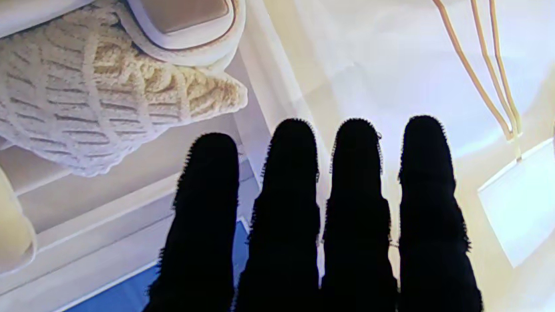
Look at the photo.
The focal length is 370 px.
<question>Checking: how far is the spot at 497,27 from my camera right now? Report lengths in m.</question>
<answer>About 0.512 m.</answer>
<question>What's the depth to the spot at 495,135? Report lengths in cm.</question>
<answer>About 51.7 cm.</answer>
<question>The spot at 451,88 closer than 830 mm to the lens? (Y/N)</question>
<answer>Y.</answer>
